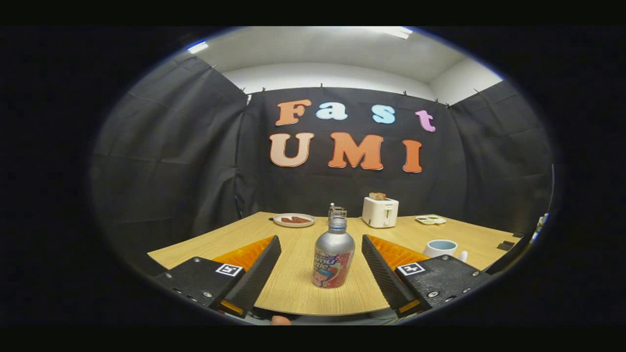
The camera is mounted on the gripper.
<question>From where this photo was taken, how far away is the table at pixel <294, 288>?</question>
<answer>About 23.9 cm.</answer>
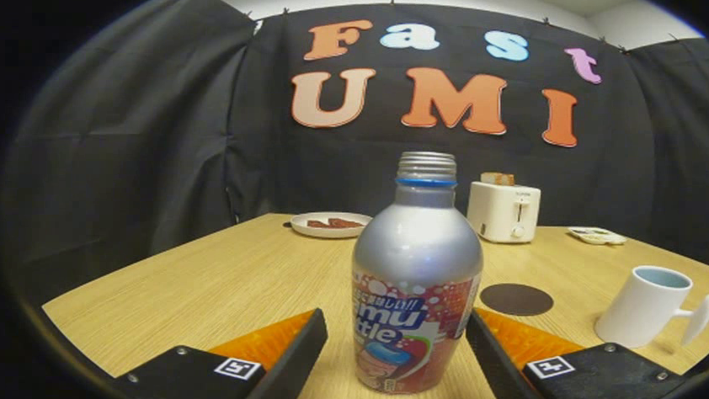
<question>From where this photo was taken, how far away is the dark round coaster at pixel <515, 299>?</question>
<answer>About 26.7 cm.</answer>
